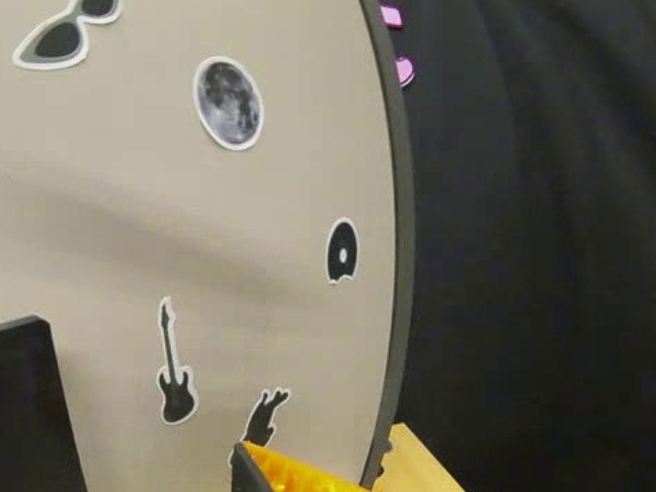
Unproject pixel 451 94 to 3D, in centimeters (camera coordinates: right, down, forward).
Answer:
(30.0, -35.9, 91.3)

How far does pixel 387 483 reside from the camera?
69.0 cm

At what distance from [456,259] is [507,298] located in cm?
19.7

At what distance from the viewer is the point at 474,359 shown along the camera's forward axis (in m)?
1.021

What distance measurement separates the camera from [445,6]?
884 mm

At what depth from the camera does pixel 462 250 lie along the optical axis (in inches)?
37.90

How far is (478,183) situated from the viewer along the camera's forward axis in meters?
0.957

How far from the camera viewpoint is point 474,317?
1000 mm

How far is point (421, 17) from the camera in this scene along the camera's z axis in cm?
87.4

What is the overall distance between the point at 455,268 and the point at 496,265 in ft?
0.402

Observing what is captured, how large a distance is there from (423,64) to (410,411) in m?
0.851

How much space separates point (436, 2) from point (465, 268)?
0.664m

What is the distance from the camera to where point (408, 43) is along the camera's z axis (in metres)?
0.872

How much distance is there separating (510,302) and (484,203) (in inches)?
10.60

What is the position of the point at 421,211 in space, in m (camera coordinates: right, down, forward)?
(0.196, -0.079, 0.917)

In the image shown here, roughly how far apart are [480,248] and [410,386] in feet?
1.214

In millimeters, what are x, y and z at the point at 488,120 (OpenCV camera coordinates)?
(393, -308, 946)

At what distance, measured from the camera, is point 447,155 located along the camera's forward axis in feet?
3.031
